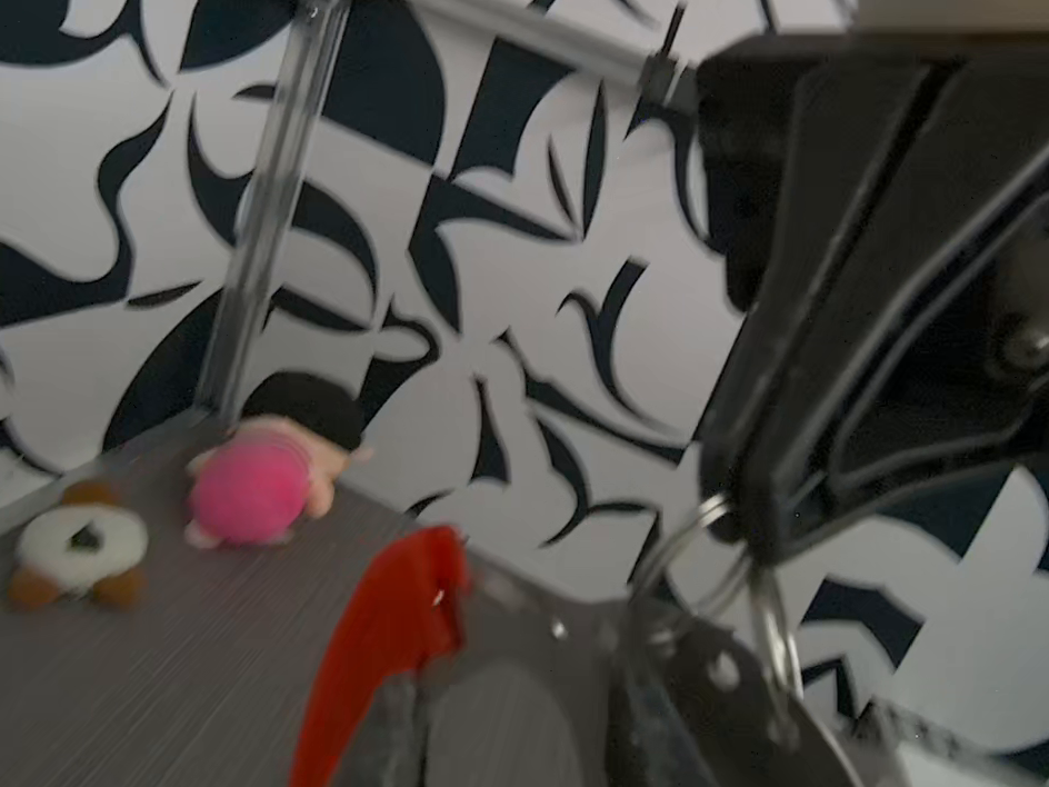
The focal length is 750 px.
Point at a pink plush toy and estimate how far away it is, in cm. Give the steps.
Position in the image: (266, 479)
Opposite edges: (232, 435), (321, 515)
Apparent span = sqrt((321 - 232)^2 + (515 - 435)^2) = 120 px
Physical span ≈ 9.7 cm
Depth = focal length * physical span / apparent span = 750 * 9.7 / 120 = 60.6 cm
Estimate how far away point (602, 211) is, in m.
0.712
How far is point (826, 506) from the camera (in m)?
0.101
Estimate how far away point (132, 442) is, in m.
0.696
